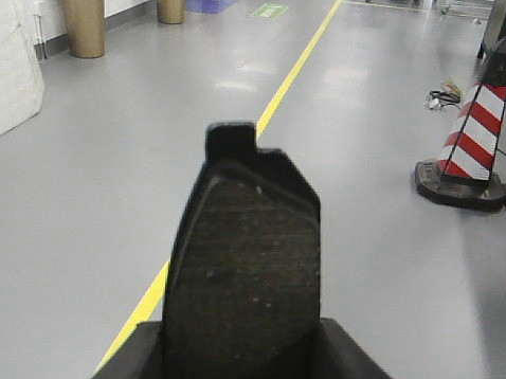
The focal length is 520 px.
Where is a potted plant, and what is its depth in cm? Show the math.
Pixel: (92, 32)
Endpoints: (66, 24), (104, 24)
Apparent size = 104 - 66 = 38 px
True size: about 25.9 cm
Depth = focal length * true size / apparent size = 520 * 25.9 / 38 = 354.4 cm
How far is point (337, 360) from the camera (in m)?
0.108
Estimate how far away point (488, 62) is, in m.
2.074
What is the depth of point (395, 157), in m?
2.657
